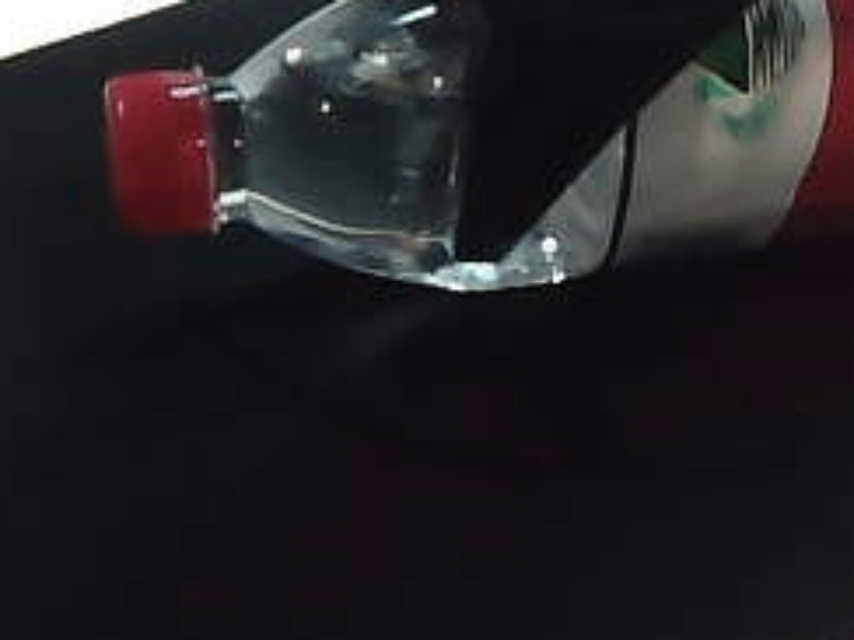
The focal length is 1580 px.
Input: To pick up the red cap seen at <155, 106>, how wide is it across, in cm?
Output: 2.0 cm
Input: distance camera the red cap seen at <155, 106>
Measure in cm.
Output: 30.5 cm
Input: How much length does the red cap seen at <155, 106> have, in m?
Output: 0.030 m
